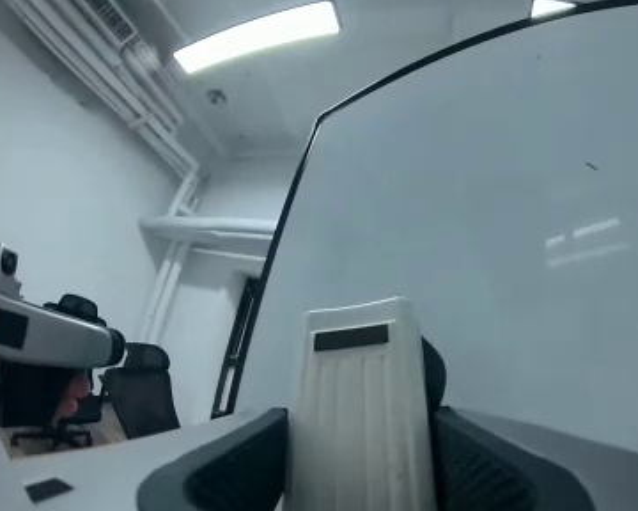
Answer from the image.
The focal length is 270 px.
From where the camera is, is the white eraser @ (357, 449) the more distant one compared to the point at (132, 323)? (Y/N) N
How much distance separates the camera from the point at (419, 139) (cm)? It's about 29.5 centimeters away.
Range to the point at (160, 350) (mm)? Roughly 1385 millimeters.
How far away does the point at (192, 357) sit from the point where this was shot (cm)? 236.3 centimeters or so.
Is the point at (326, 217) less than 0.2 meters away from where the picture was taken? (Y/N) N
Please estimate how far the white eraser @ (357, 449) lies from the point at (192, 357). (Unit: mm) ~2743 millimeters
